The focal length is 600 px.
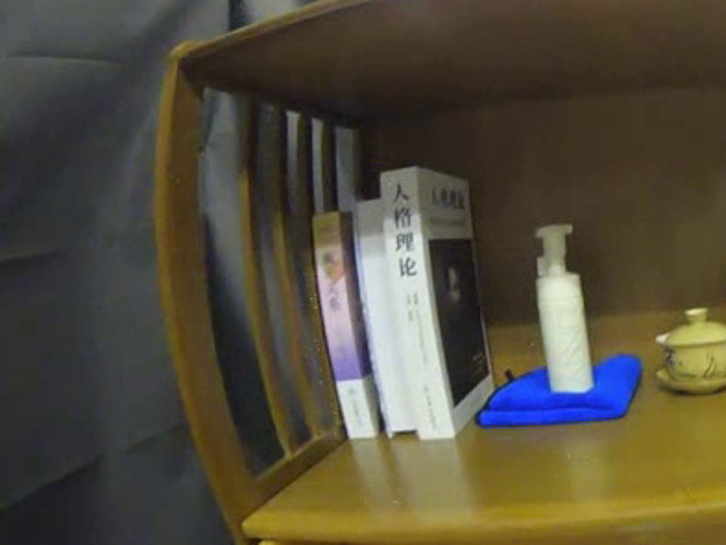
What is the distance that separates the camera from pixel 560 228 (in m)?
0.55

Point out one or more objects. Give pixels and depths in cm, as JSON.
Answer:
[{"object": "tabletop", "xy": [634, 462], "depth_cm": 37.0}, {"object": "white pump bottle", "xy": [562, 314], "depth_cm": 54.9}, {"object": "lidded cup", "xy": [702, 348], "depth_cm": 47.8}, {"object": "blue cloth", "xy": [544, 405], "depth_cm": 51.5}]

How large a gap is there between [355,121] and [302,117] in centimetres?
9.8

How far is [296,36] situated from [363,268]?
9.88 inches

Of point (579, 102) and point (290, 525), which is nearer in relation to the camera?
point (290, 525)

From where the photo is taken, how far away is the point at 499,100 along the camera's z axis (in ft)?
2.13

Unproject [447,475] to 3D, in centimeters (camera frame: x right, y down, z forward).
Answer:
(5.7, 17.3, 43.5)

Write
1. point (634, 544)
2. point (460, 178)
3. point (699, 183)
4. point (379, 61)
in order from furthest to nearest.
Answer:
point (460, 178), point (699, 183), point (379, 61), point (634, 544)

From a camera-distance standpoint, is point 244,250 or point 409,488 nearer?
point 409,488

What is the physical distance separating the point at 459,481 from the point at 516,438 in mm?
88

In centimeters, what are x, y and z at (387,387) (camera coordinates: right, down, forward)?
(2.1, 11.9, 56.4)

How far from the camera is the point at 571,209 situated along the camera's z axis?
642 mm

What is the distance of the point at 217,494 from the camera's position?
1.374ft

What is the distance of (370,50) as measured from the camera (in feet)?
1.53

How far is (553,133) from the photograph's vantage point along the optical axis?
64.6 centimetres

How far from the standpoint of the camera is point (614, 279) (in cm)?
62.6

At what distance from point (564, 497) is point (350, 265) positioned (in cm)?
32.2

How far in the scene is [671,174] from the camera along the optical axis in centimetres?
59.3
